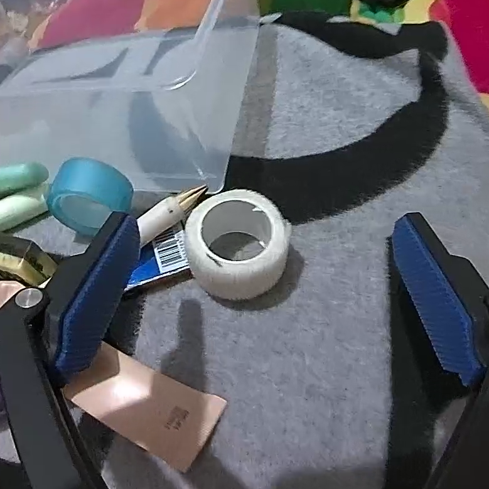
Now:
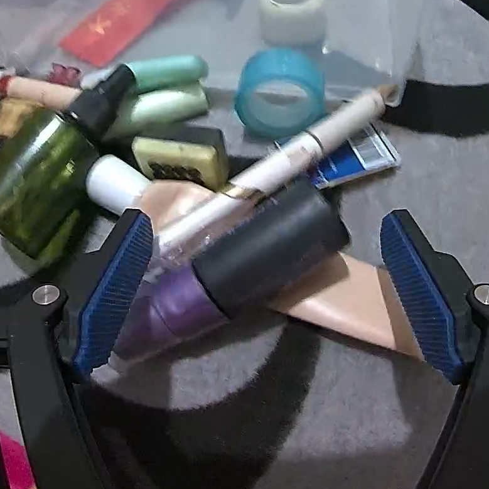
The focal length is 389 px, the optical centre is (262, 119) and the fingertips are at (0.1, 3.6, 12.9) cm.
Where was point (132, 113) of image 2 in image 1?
out of view
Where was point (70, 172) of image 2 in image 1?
out of view
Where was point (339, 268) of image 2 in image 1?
[114, 370]
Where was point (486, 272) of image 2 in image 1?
[284, 387]
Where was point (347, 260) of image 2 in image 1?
[124, 362]
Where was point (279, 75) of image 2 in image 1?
[71, 191]
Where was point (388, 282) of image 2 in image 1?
[159, 386]
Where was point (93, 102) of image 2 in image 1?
out of view
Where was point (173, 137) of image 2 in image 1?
[0, 247]
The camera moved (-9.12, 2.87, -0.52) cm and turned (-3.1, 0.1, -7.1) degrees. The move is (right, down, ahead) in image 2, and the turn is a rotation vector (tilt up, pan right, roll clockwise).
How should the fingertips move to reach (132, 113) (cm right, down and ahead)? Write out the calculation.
In image 1: out of view, so can't triangulate
Estimated depth ≈ 17.8 cm
Right of the camera ≈ -6.2 cm
Down from the camera ≈ -0.3 cm
Offset = (right, down, depth) - fingertips = (-6.2, -0.3, 17.8) - (0.1, 3.6, 12.9) = (-6.3, -3.9, 4.9) cm
Between the fingers? no
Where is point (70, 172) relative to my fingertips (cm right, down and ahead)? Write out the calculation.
In image 1: out of view, so can't triangulate
Estimated depth ≈ 13.8 cm
Right of the camera ≈ -7.5 cm
Down from the camera ≈ 2.1 cm
Offset = (right, down, depth) - fingertips = (-7.5, 2.1, 13.8) - (0.1, 3.6, 12.9) = (-7.6, -1.5, 0.9) cm
Between the fingers? no
